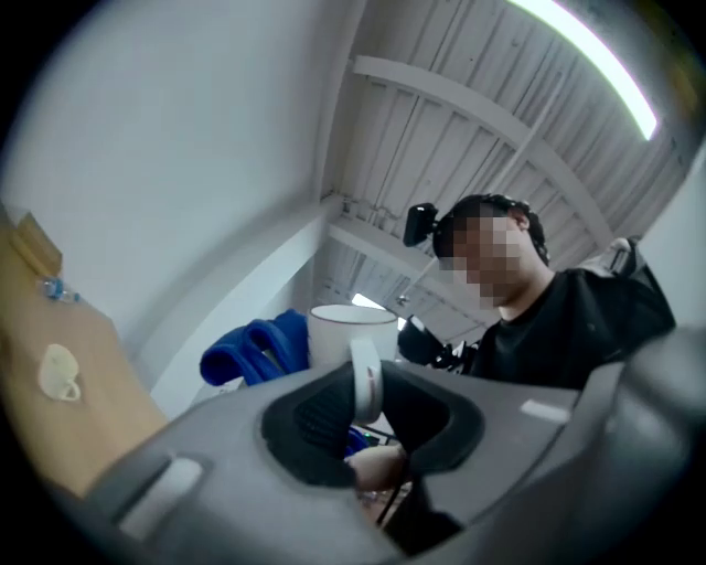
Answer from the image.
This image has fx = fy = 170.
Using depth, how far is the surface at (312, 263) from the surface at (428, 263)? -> 5 feet
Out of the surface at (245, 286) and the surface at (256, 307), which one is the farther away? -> The surface at (256, 307)
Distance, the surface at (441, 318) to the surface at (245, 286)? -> 9 feet
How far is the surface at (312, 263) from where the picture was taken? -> 8 feet
